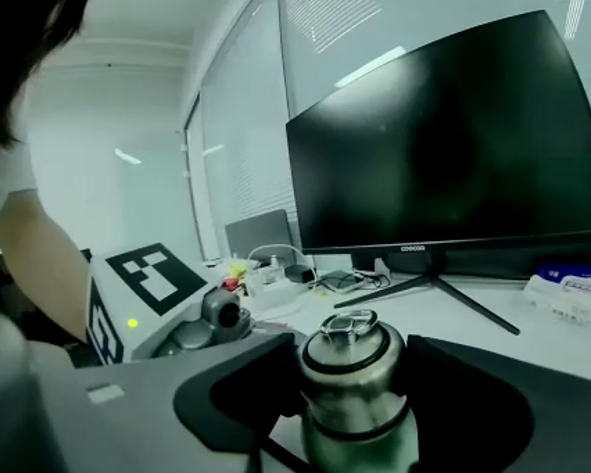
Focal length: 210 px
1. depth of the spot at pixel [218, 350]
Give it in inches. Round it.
Approximately 3 inches.
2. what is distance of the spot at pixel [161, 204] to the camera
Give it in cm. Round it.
Approximately 238 centimetres.
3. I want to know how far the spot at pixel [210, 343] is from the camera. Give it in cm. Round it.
Approximately 12 centimetres.
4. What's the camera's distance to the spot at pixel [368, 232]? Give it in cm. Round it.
Approximately 39 centimetres.
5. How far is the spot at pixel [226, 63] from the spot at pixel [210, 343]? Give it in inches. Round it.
Approximately 69 inches.
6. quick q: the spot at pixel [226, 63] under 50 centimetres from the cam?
No.
